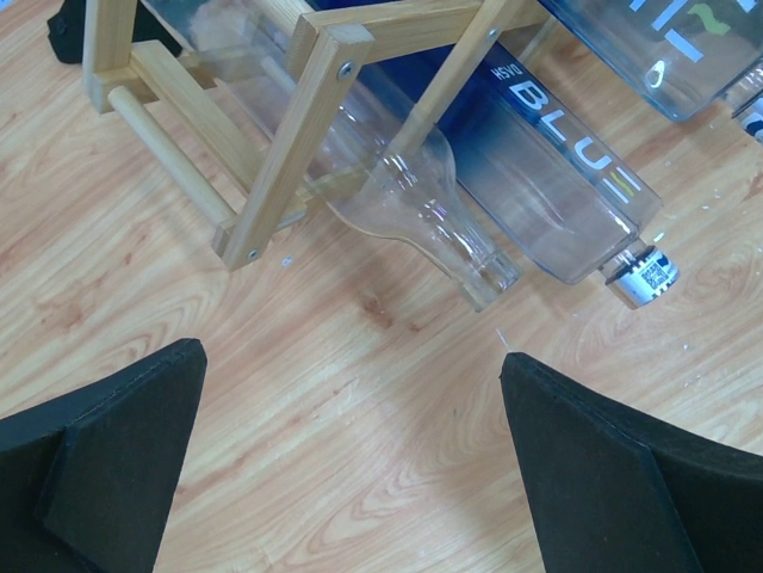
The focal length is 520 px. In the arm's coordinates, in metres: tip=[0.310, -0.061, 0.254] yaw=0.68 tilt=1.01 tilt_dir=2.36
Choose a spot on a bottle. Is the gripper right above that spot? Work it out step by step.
Bottle: at (750, 53)
Going straight down, the gripper lands at: (409, 356)
Error right in the picture ≈ 0.157 m
Error up in the picture ≈ 0.133 m
Picture right, in the arm's axes = (cos(yaw), sin(yaw)) = (cos(0.68), sin(0.68)) = (0.778, 0.629)
Picture up, in the arm's axes = (-sin(yaw), cos(yaw)) = (-0.629, 0.778)
Move = error right × picture right + error up × picture up = 0.157 × (0.778, 0.629) + 0.133 × (-0.629, 0.778) = (0.038, 0.202) m
Target = tip + move = (0.310, -0.061) + (0.038, 0.202) = (0.348, 0.141) m
Distance to move = √(0.038² + 0.202²) = 0.206 m
Lined up (within 0.02 m)? 0.206 ≥ 0.02, so no
